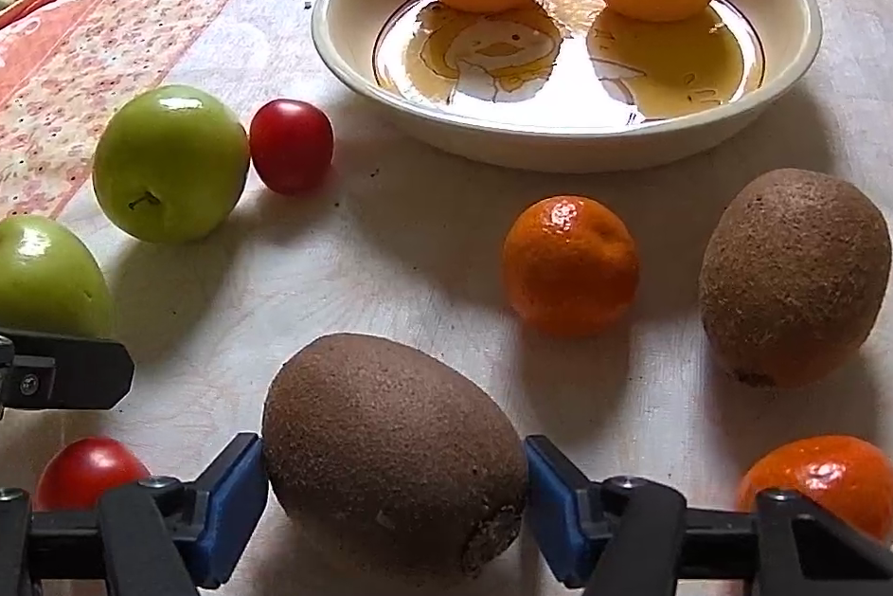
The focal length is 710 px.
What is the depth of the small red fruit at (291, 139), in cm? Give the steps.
Real size ~ 3.5 cm
Edge pixels: (291, 99), (291, 194)
Size in the image = 194 - 99 = 95 px
Distance = focal length * real size / size in the image = 710 * 3.5 / 95 = 26.2 cm
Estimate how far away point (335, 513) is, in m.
0.12
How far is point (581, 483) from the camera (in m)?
0.11
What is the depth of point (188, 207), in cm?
22.3
